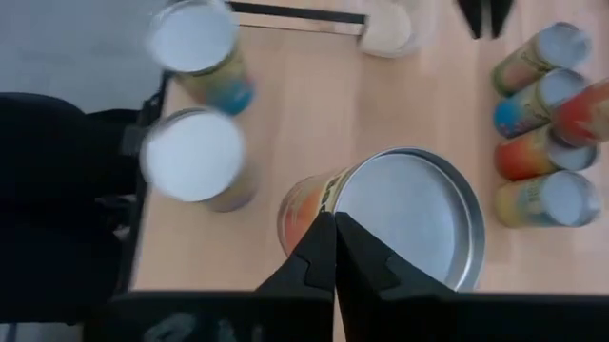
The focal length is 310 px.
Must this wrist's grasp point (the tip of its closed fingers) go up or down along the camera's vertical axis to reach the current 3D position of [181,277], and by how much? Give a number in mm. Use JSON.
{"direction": "down", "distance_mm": 81}

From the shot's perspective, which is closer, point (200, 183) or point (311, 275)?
point (311, 275)

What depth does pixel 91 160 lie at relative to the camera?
540 millimetres

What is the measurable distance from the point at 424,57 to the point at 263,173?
36.1 centimetres

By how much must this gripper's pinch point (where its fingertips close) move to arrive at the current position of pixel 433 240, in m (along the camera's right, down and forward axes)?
(0.047, 0.013, 0.027)

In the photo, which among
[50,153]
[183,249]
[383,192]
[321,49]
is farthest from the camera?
[50,153]

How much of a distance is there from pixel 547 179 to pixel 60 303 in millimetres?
760

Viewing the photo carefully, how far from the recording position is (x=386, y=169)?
13.4 centimetres

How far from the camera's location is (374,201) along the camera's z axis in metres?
0.131

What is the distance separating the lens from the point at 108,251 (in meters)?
0.572

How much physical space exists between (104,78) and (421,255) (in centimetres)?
153.2

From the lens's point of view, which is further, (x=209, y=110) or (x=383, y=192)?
(x=209, y=110)

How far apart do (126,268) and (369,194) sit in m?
0.418

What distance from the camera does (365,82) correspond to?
0.489 meters

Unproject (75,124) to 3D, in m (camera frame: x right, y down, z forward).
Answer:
(-0.408, -0.081, 0.547)

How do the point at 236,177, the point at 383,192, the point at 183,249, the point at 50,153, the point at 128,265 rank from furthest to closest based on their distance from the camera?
1. the point at 50,153
2. the point at 128,265
3. the point at 183,249
4. the point at 236,177
5. the point at 383,192

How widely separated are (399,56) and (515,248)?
33.9cm

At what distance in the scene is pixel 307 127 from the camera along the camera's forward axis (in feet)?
1.041

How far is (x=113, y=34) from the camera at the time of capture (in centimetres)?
134.4

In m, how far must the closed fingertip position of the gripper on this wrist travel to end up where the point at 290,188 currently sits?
0.195

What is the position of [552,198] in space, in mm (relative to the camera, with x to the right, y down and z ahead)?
(296, 33, 364)

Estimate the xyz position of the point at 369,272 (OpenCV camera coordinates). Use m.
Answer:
(0.013, 0.021, 0.063)

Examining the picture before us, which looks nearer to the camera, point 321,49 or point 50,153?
point 321,49

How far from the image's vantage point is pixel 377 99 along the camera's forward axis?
484 millimetres

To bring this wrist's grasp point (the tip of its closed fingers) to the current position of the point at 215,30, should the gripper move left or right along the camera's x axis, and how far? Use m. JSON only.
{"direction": "left", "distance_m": 0.077}

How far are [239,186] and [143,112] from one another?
292mm

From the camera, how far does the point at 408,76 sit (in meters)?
0.493
